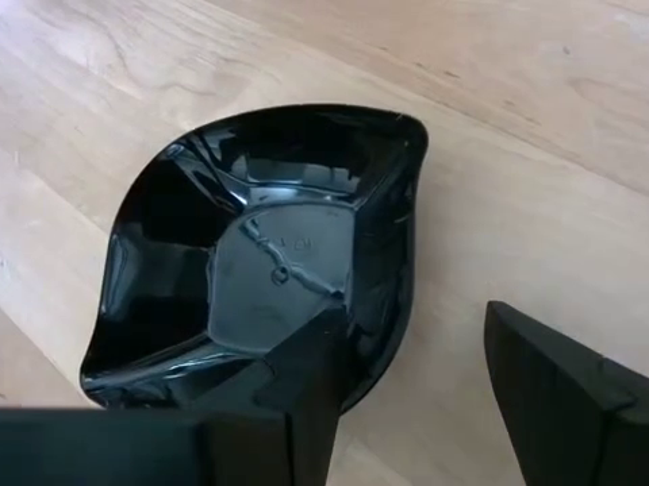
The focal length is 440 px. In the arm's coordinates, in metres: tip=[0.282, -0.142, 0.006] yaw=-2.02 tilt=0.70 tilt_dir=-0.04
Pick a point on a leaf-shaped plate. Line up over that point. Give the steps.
Leaf-shaped plate: at (260, 257)
Where the gripper would land: (411, 320)
Offset right in the image: about -0.038 m
Offset up in the image: about 0.016 m
Image right, in the arm's axes = (cos(yaw), sin(yaw)) = (cos(-2.02), sin(-2.02)) = (-0.434, -0.901)
Image up, in the arm's axes = (-sin(yaw), cos(yaw)) = (0.901, -0.434)
Move = offset right * image right + offset up * image up = -0.038 * (-0.434, -0.901) + 0.016 * (0.901, -0.434) = (0.031, 0.027) m
Target = tip + move = (0.282, -0.142) + (0.031, 0.027) = (0.313, -0.115) m
Length of the move = sqrt(0.031^2 + 0.027^2) = 0.041 m
Lined up before the move (within 0.02 m)? 0.041 >= 0.02, so no
